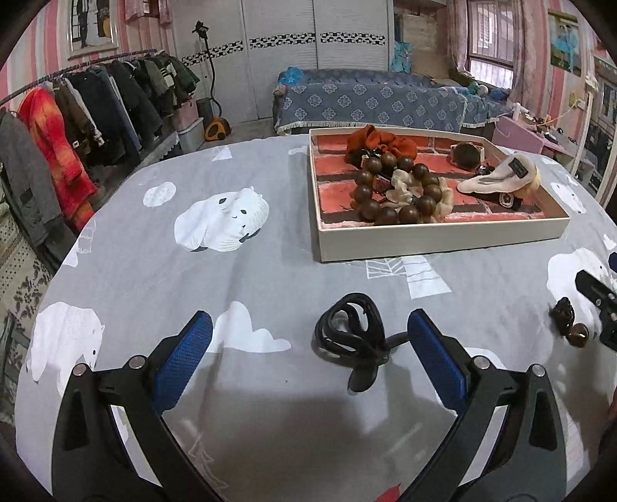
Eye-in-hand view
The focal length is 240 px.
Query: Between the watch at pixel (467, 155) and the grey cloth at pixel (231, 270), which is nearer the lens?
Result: The grey cloth.
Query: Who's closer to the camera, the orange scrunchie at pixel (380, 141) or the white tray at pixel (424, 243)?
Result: The white tray.
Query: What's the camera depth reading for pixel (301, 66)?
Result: 258 cm.
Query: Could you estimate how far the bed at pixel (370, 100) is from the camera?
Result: 125 cm.
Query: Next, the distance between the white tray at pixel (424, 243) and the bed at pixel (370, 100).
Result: 143 cm.
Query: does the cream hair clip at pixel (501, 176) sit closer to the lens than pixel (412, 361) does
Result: No.
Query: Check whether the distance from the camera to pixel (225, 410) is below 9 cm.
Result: No.
